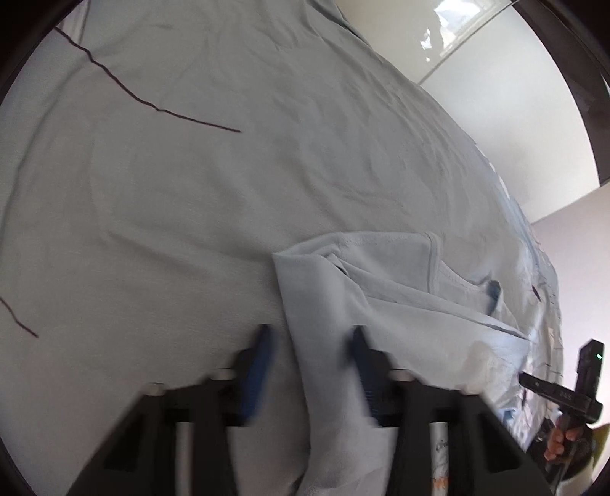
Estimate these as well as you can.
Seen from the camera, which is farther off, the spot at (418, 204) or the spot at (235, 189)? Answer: spot at (418, 204)
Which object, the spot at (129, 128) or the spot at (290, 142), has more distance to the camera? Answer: spot at (290, 142)
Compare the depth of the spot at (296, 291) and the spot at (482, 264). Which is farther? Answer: spot at (482, 264)
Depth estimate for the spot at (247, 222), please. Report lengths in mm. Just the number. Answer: 125
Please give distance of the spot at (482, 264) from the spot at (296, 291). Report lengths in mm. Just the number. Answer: 253
